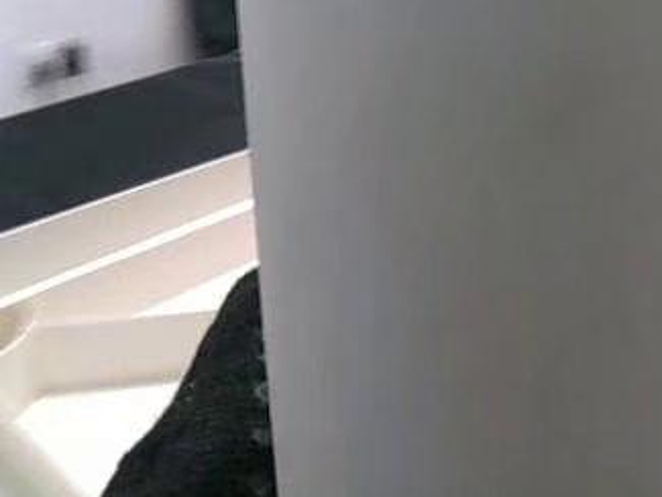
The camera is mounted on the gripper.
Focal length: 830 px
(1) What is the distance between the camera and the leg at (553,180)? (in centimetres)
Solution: 4.8
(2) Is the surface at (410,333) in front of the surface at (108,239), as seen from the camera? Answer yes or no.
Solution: Yes.
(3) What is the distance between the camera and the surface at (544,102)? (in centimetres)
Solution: 4.7
